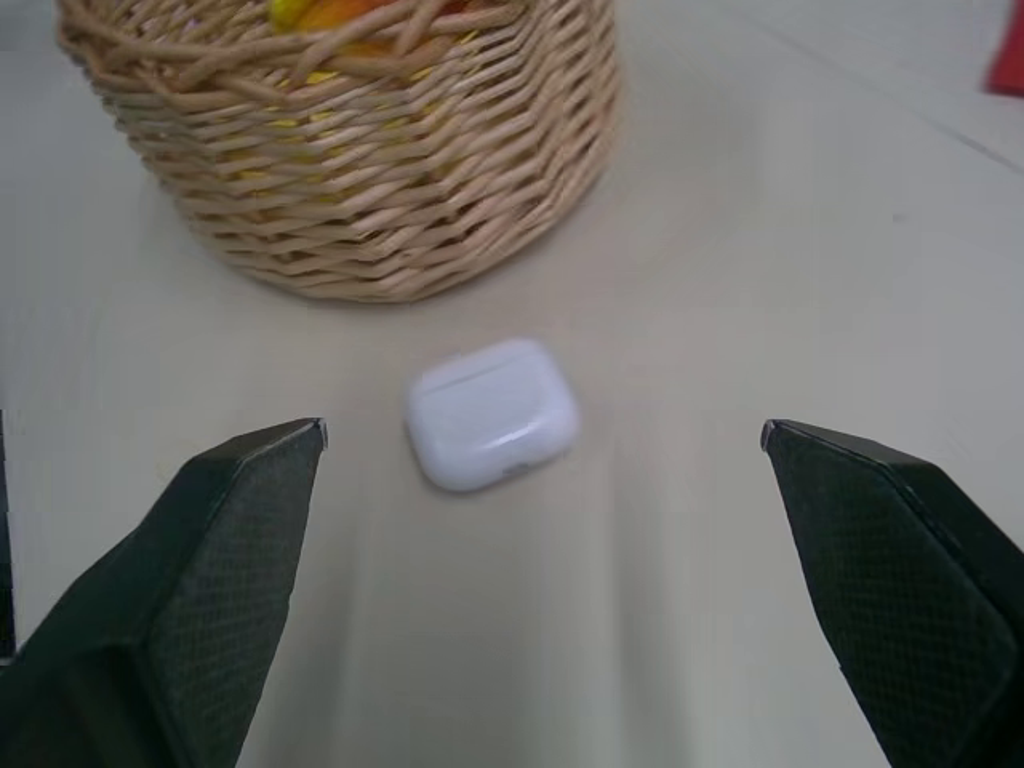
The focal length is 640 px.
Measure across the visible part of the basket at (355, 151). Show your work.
Real size: about 17.8 cm
Endpoints: (136, 151), (608, 151)
Size in pixels = 608 - 136 = 472 px
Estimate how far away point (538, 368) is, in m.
0.212
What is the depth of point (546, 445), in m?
0.204
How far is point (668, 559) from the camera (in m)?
0.187
